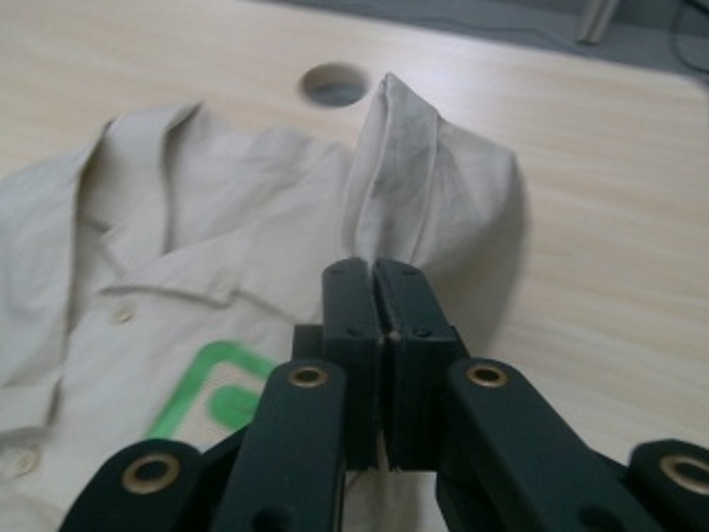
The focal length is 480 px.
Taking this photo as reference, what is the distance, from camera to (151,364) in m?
0.218

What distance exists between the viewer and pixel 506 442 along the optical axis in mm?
57

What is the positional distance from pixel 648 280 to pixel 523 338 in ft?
0.257

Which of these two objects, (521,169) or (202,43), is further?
(202,43)

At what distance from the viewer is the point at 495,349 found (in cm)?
24.0

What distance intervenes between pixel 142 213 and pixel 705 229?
12.37 inches

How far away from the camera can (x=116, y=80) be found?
0.348m

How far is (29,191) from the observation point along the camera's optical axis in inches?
9.36

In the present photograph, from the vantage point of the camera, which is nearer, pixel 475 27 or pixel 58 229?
pixel 58 229

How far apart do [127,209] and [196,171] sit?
1.81 inches

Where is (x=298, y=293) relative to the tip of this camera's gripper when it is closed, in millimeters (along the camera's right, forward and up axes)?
(-29, 118, -7)

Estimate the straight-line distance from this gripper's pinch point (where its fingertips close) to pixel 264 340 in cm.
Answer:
12.5

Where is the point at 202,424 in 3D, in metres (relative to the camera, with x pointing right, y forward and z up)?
(-0.066, 0.206, -0.069)

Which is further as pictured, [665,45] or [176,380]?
[665,45]

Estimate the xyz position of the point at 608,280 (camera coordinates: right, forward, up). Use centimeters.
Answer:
(13.4, 26.3, -0.8)

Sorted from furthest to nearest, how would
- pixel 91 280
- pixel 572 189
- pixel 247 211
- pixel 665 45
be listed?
pixel 665 45, pixel 572 189, pixel 247 211, pixel 91 280

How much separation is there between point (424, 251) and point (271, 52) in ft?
1.034

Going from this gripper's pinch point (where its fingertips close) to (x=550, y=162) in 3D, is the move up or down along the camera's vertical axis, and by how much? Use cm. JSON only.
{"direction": "up", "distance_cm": 7.1}

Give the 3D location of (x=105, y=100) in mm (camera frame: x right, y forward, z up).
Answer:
(-180, 336, 119)

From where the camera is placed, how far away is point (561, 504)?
4.8 centimetres

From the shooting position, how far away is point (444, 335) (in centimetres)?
7.7

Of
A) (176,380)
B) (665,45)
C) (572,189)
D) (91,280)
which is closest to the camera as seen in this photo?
(176,380)

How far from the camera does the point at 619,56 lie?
4.761 feet

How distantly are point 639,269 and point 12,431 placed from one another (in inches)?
12.46

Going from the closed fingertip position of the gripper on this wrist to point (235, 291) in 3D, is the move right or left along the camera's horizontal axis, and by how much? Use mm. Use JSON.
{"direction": "left", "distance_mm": 60}

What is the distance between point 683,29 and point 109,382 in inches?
73.62

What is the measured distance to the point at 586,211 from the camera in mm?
287
